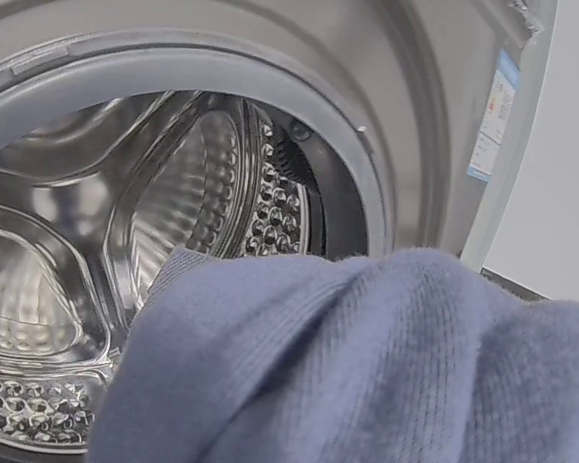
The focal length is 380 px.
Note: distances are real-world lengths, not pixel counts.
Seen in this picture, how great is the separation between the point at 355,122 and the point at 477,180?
18.6cm

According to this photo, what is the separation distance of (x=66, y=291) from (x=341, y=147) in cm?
38.5

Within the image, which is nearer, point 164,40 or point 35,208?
point 164,40

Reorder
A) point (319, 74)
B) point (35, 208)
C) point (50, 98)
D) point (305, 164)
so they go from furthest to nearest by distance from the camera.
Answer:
1. point (35, 208)
2. point (305, 164)
3. point (319, 74)
4. point (50, 98)

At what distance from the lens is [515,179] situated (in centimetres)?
219.6

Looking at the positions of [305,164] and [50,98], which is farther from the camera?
[305,164]

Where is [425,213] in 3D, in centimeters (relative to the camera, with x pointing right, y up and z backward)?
(10.6, 1.4, -29.2)

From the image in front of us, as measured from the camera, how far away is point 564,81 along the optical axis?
1927mm

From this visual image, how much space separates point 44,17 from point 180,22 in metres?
0.05

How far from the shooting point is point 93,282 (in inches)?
16.63

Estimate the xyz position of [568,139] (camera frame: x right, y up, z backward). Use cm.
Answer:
(165.1, 53.2, -195.3)

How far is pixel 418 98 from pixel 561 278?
2.40m

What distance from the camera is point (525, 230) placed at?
2172 mm

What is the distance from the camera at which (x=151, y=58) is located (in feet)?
0.39

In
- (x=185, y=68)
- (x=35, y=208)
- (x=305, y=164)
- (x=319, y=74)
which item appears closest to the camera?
(x=185, y=68)

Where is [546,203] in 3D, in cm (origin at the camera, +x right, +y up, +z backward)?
(155.2, 16.8, -207.5)

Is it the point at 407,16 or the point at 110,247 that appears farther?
the point at 110,247

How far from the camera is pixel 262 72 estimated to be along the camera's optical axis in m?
0.15

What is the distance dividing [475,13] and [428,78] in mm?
69

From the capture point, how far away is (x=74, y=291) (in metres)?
0.42

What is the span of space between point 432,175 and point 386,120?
0.07 metres

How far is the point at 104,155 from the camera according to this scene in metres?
0.38

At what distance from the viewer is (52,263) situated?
38.6 centimetres
